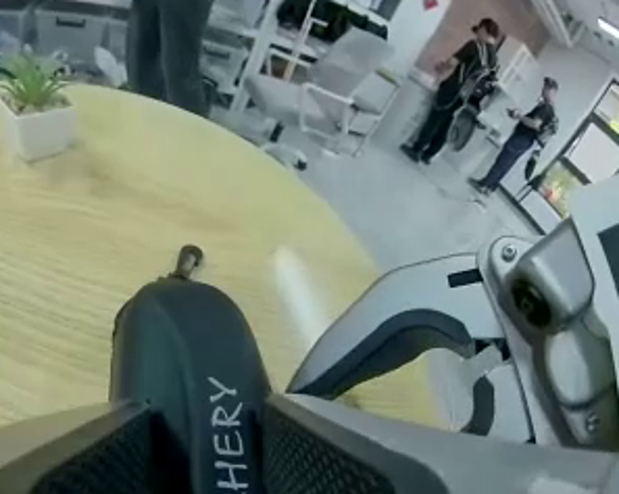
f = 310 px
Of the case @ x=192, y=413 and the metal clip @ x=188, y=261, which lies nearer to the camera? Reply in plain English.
The closer one is the case.
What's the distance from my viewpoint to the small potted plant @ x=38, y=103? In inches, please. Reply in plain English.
Roughly 6.4 inches.
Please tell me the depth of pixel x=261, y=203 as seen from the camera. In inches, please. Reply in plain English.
It's about 11.6 inches away.
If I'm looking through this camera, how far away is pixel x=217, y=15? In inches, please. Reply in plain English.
Approximately 63.7 inches.
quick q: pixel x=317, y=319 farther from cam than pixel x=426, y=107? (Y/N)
N
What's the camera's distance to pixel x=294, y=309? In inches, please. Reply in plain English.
I'd estimate 9.1 inches.
